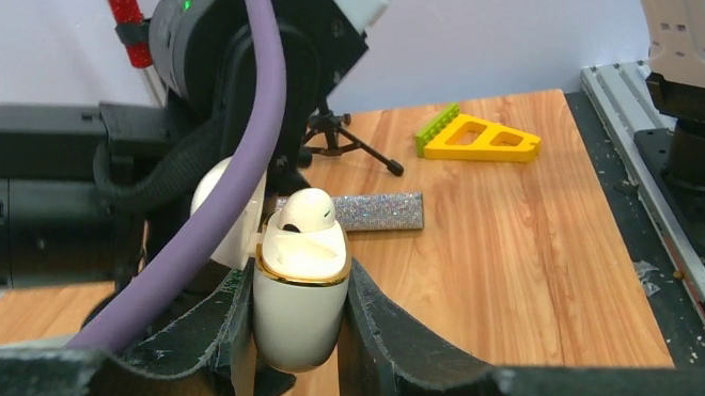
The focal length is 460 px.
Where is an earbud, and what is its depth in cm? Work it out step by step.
Pixel: (308, 209)
Endpoints: (281, 210), (333, 210)
Span in the image = 333 - 281 = 52 px
True span ~ 1.4 cm
Depth = focal length * true span / span in the image = 460 * 1.4 / 52 = 12.4 cm
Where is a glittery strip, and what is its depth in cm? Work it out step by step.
Pixel: (389, 211)
Endpoints: (377, 194), (379, 229)
Span in the image = sqrt((379 - 377)**2 + (229 - 194)**2) = 35 px
True span ~ 3.8 cm
Depth = focal length * true span / span in the image = 460 * 3.8 / 35 = 49.9 cm
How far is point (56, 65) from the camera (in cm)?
68.8
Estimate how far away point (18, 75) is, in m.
0.629
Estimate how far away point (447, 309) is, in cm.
40.4
